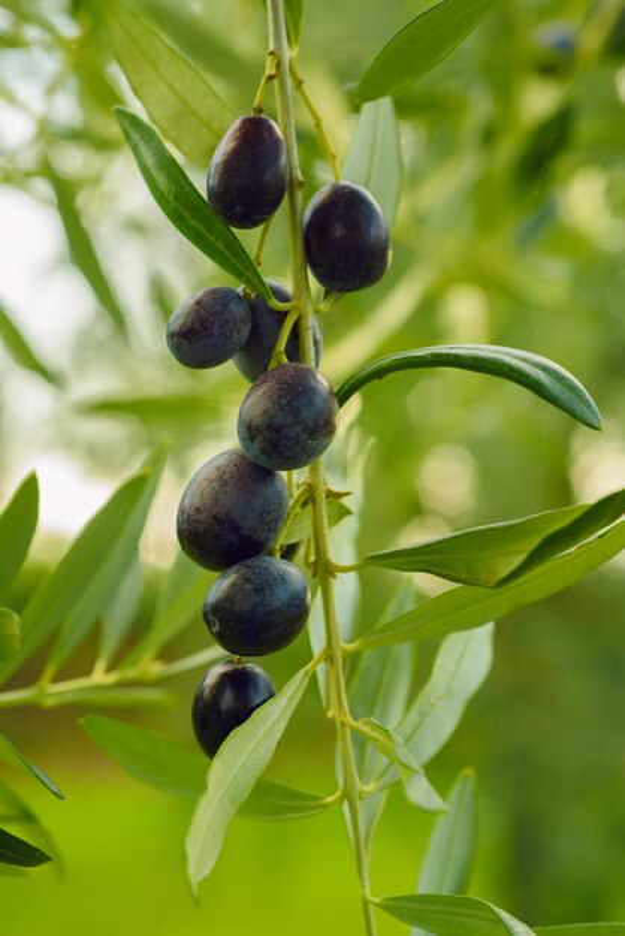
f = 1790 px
How far does the olive stem @ (316, 120) extend at its longest, in cm? Answer in JSON. Answer: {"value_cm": 2.7}
The olive fruit cluster @ (265, 419) — real length, in cm? Answer in JSON. Answer: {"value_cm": 12.5}
camera to the dark purple olive @ (248, 172) distance pls
I need it in cm. Answer in JSON. Answer: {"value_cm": 34.6}
Estimate the physical length of the dark purple olive @ (248, 172) from the picture. I need it in cm. Answer in JSON. Answer: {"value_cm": 2.2}
Please determine how far apart the dark purple olive @ (248, 172) and the olive stem @ (316, 120) are. I need it in cm. Answer in JSON. Answer: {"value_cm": 4.2}
